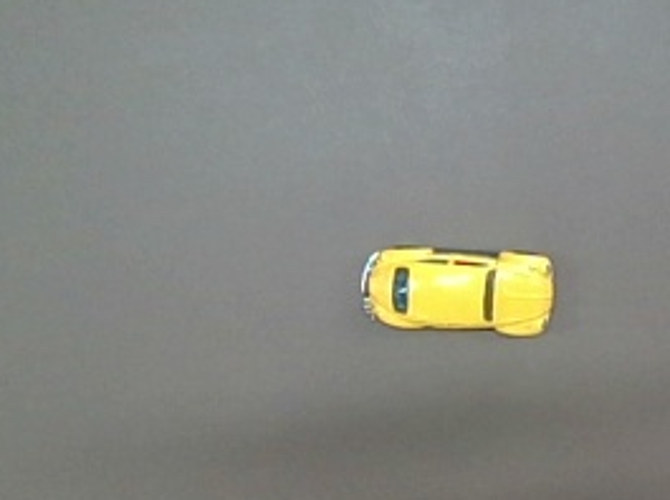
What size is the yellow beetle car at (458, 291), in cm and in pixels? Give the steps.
Real span ≈ 10.9 cm
Opposite edges: (362, 286), (551, 296)
Span in the image = √((551 − 362)² + (296 − 286)²) = 189 px
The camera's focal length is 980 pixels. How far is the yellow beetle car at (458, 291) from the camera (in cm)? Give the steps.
Distance from the camera = focal length × real span / span in the image = 980 × 10.9 / 189 = 56.5 cm
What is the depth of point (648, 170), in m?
0.57
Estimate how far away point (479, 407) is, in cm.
59.5
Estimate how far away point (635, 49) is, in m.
0.56
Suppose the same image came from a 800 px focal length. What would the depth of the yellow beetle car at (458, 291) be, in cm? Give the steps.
Distance from the camera = focal length × real span / span in the image = 800 × 10.9 / 189 = 46.1 cm
